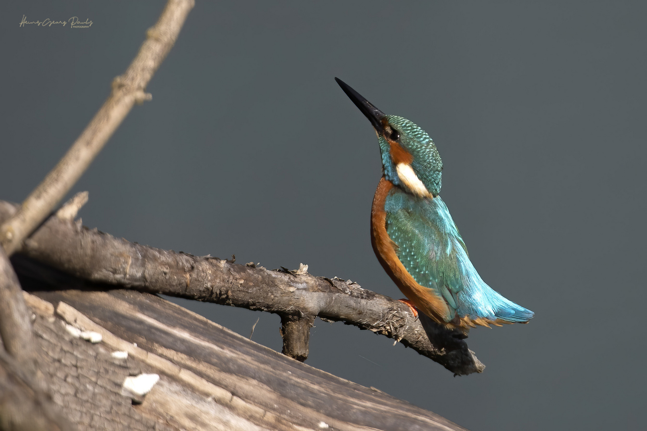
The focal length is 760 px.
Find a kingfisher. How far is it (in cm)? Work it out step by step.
Location: (425, 230)
Opposite edges: (340, 79), (468, 329)
Span in the image = √((468 − 340)² + (329 − 79)²) = 281 px
Real span ≈ 14.4 cm
Depth = focal length × real span ÷ span in the image = 760 × 14.4 ÷ 281 = 38.9 cm
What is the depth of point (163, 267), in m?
0.266
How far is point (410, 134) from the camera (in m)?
0.396
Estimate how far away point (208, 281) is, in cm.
28.4
